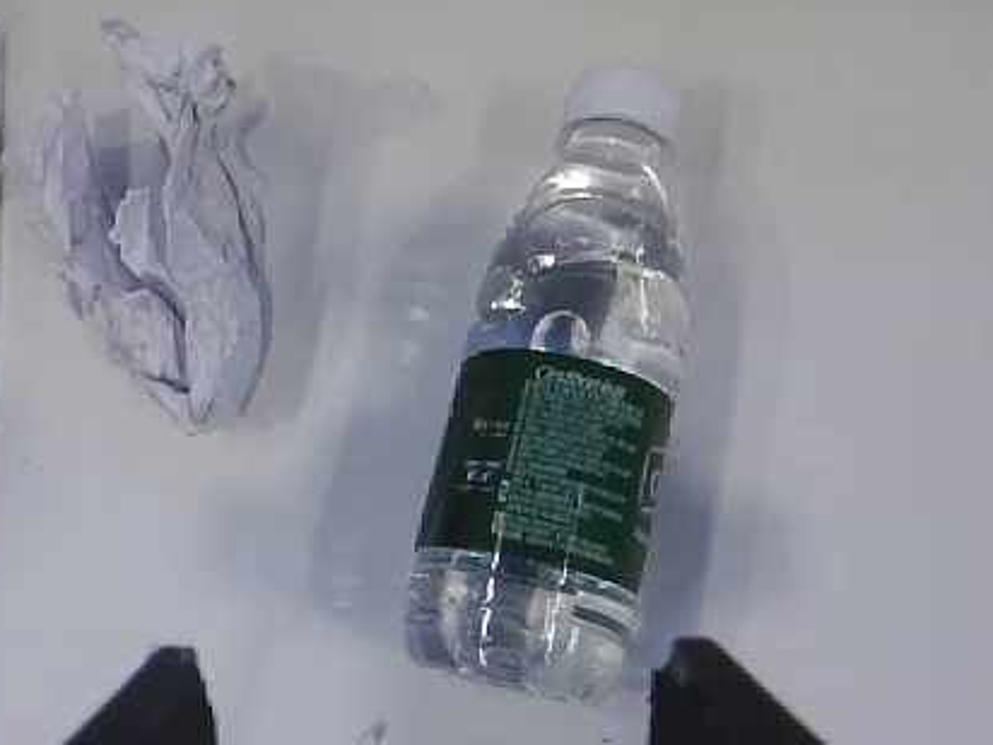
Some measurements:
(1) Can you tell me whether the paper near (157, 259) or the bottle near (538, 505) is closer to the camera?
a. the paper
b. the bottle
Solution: b
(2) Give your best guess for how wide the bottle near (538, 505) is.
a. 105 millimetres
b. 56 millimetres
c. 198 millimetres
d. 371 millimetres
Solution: b
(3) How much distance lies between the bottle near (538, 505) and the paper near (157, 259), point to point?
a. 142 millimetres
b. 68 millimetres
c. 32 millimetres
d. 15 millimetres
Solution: a
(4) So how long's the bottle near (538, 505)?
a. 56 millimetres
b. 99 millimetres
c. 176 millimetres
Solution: c
